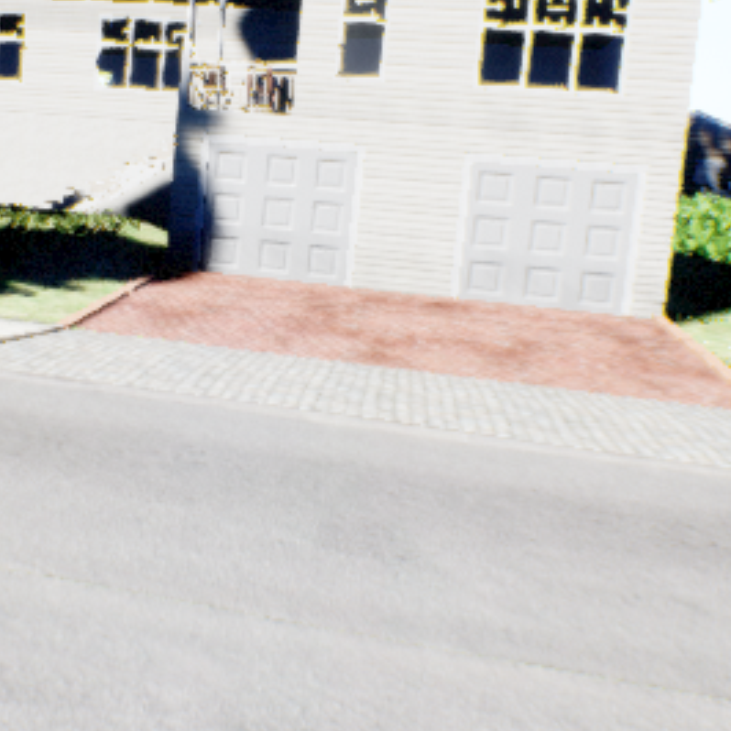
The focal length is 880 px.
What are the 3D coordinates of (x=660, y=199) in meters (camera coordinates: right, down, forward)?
(5.67, -3.38, 18.07)

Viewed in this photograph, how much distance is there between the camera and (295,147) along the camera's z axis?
1817cm

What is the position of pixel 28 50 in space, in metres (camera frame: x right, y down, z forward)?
(-9.48, -8.89, 22.85)

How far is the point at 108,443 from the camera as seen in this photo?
7705 mm

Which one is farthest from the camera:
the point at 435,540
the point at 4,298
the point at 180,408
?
the point at 4,298

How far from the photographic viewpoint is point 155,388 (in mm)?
9875

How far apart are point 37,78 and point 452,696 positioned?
22.9 meters

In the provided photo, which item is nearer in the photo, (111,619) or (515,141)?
(111,619)

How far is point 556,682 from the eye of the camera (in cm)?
493

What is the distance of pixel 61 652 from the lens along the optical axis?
173 inches

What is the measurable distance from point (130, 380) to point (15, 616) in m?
5.65

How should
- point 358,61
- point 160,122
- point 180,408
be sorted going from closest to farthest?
point 180,408
point 160,122
point 358,61

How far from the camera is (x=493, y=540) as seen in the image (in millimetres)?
6763

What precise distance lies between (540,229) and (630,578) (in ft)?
41.8

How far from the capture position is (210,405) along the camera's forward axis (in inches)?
372

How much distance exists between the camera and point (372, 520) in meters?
6.80

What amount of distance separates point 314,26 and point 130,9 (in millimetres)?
7722

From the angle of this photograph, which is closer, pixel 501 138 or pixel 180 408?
pixel 180 408

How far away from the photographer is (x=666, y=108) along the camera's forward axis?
1775 cm

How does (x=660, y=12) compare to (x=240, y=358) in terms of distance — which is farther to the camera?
(x=660, y=12)

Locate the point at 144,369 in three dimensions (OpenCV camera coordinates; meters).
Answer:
(-2.76, 0.02, 10.68)

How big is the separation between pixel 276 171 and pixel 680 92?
8.06 meters

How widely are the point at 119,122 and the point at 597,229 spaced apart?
1297 cm
